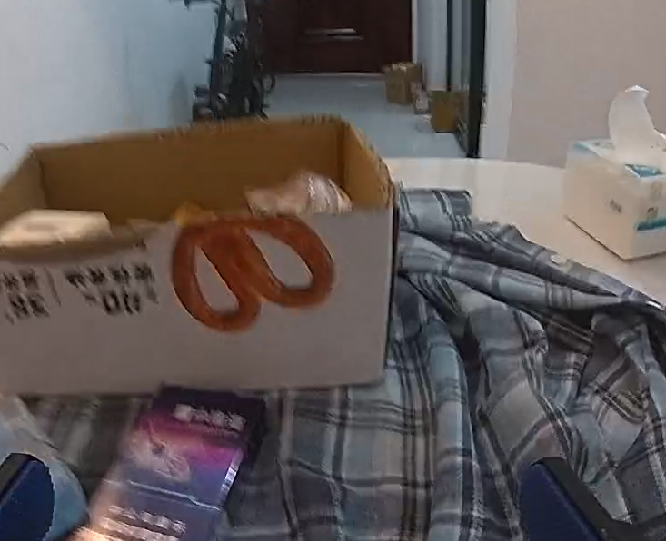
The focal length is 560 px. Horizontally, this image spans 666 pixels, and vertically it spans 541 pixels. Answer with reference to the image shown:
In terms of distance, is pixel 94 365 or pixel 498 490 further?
pixel 94 365

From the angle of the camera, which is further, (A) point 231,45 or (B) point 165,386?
(A) point 231,45

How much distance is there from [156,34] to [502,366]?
2.28m

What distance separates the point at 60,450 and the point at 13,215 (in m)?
0.14

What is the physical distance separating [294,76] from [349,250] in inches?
159.67

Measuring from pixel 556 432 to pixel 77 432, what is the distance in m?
0.21

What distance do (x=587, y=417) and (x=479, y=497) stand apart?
0.220ft

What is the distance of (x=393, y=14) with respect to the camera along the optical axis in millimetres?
3743

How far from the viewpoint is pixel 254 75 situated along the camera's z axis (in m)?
2.47

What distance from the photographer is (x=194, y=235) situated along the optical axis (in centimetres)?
22.1

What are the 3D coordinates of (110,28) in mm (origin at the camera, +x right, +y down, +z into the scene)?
(-741, -842, 1679)

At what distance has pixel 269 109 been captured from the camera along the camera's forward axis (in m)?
3.29

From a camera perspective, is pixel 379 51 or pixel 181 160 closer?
pixel 181 160

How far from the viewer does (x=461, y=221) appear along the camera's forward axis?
0.41m

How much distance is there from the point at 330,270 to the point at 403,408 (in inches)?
3.05

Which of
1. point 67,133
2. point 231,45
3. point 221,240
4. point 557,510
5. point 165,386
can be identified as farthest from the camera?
point 231,45

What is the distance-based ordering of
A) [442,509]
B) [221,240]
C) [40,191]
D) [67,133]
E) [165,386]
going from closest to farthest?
[442,509]
[221,240]
[165,386]
[40,191]
[67,133]

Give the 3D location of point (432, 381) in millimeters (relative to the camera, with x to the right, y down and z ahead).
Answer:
(48, 53, 263)

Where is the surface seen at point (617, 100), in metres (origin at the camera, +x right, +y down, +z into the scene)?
(0.222, -0.133, 0.379)

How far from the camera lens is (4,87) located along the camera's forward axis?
112.6 centimetres

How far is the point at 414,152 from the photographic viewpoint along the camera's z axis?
265.7cm

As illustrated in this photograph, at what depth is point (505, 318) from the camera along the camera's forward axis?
0.28 m

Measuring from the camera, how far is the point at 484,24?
2.23 m
